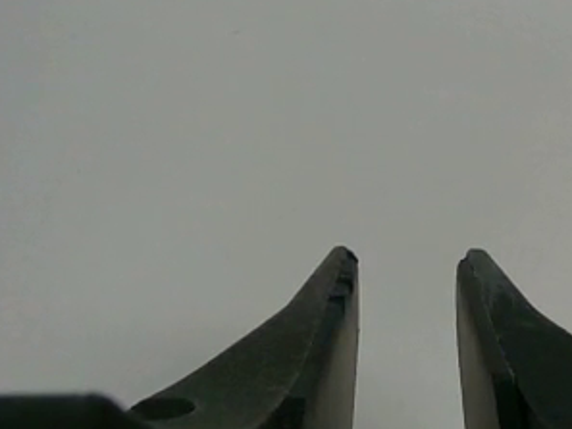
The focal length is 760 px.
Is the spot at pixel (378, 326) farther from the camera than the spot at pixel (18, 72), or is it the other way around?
the spot at pixel (18, 72)
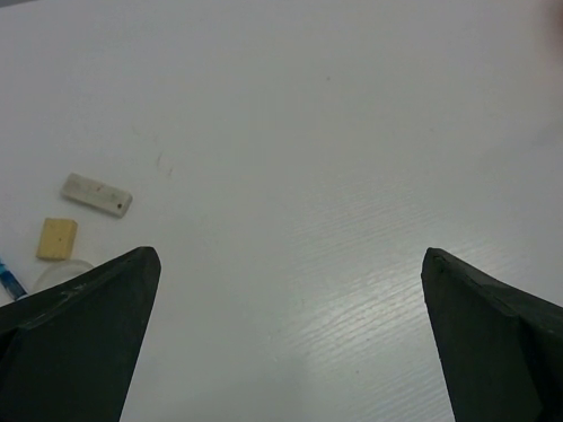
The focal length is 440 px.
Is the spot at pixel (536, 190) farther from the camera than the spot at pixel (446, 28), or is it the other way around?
the spot at pixel (446, 28)
